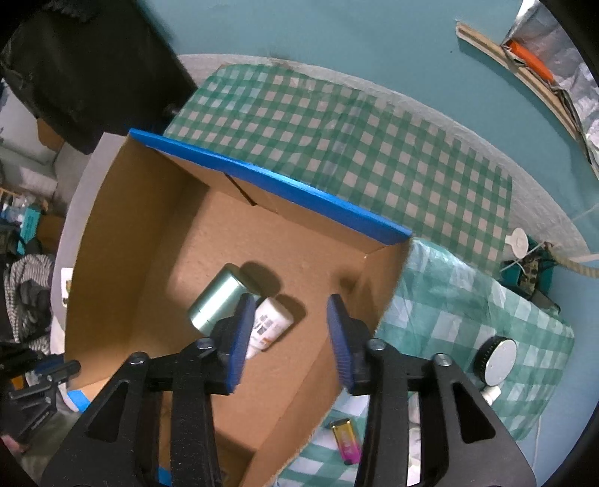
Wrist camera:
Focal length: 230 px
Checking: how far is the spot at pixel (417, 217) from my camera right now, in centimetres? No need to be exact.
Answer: I'd say 54 centimetres.
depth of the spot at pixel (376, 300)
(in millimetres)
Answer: The spot at pixel (376, 300) sits about 121 millimetres away.
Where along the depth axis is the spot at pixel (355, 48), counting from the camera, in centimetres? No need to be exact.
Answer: The depth is 45 centimetres.
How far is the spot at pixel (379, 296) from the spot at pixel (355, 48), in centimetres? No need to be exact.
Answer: Estimated: 66 centimetres.
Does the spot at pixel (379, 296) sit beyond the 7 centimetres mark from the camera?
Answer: Yes.
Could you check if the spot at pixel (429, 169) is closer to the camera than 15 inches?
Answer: No.
